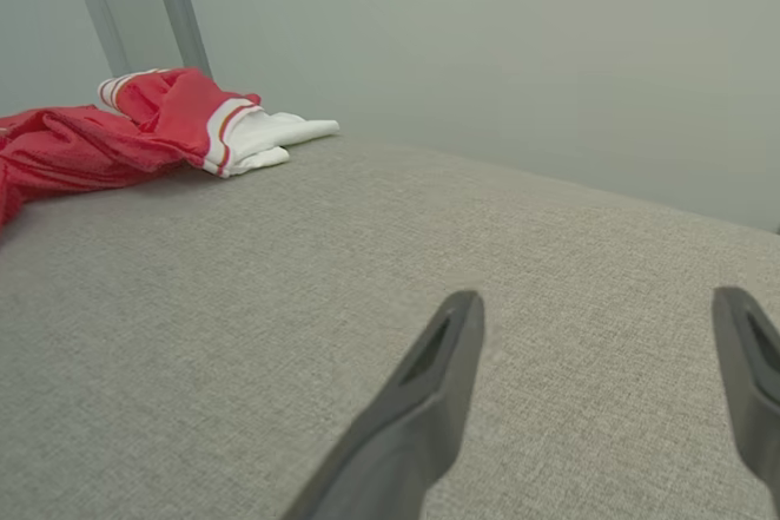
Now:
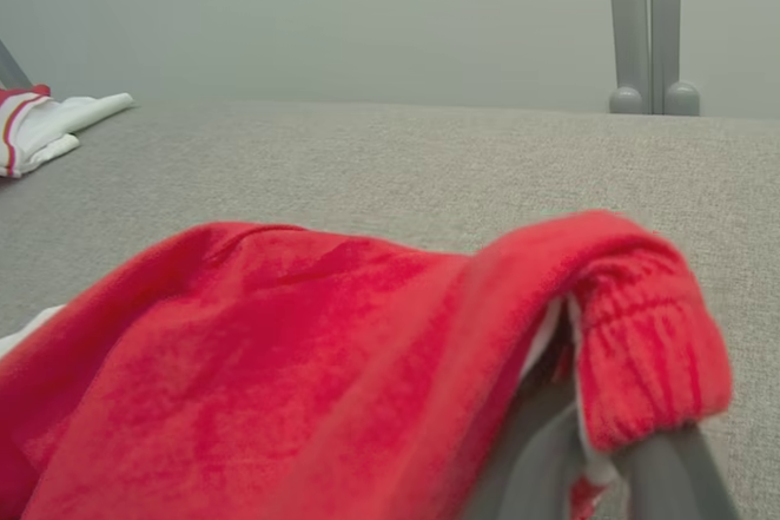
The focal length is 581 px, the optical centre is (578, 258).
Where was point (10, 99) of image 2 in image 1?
[229, 101]
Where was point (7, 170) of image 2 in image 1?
[218, 168]
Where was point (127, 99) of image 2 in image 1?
[335, 126]
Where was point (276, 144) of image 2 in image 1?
[490, 205]
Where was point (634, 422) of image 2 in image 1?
moved
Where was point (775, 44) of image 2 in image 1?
out of view
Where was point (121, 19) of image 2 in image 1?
[318, 52]
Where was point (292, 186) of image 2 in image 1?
[517, 256]
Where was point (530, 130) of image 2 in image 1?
[766, 251]
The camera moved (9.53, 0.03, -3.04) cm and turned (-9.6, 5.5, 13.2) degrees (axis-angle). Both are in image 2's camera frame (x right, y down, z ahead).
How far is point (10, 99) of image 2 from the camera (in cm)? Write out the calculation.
Match in image 1: (229, 101)
Lens distortion: too large to triangulate
Depth: about 42.8 cm
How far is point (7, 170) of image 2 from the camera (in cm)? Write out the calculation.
Match in image 1: (218, 168)
Lens distortion: too large to triangulate
Depth: about 36.2 cm
